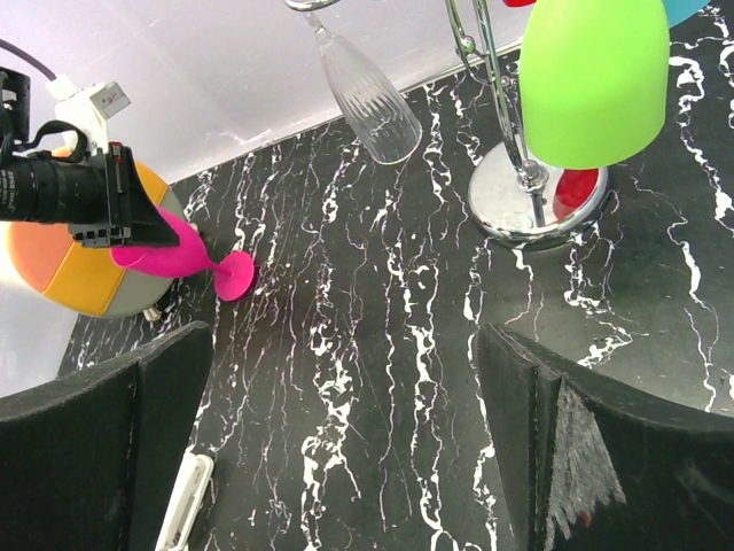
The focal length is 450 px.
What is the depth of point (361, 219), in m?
0.595
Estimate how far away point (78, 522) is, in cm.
7.8
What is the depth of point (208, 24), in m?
0.632
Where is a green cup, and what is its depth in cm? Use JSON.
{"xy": [594, 54], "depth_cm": 22.5}
